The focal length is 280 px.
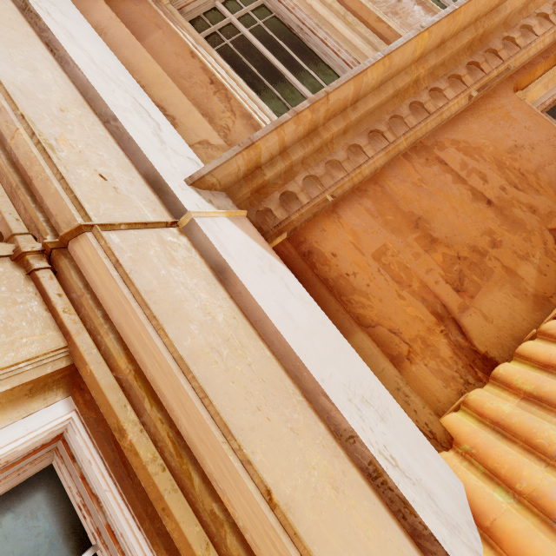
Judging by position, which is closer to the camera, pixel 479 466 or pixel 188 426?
pixel 188 426

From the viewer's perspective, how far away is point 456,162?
2518mm

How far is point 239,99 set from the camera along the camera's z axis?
8.40 feet

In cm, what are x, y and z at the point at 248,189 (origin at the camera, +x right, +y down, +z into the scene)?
(-23, -68, 213)

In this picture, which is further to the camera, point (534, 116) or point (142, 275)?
point (534, 116)

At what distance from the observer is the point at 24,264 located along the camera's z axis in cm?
113

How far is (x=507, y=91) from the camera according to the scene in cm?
270

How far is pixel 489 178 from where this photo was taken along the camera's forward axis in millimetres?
2471

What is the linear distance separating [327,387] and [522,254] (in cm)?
212

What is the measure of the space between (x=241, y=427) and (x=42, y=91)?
218 centimetres

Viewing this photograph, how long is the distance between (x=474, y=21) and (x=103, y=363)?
12.3 ft

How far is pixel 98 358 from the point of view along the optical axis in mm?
1063

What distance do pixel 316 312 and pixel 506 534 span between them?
1.41 metres

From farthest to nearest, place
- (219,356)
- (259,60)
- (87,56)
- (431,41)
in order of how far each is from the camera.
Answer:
(259,60), (431,41), (87,56), (219,356)

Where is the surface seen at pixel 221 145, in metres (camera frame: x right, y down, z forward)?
(-0.45, -1.05, 2.21)

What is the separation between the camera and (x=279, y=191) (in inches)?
89.8

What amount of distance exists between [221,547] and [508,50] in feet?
14.0

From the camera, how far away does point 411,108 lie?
251cm

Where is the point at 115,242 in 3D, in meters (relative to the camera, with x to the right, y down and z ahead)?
(-0.75, -0.16, 1.28)

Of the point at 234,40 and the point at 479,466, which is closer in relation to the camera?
the point at 479,466

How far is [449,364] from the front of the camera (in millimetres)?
2098

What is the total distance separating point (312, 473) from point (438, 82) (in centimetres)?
321

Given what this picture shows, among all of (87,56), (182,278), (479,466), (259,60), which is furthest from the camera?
(259,60)
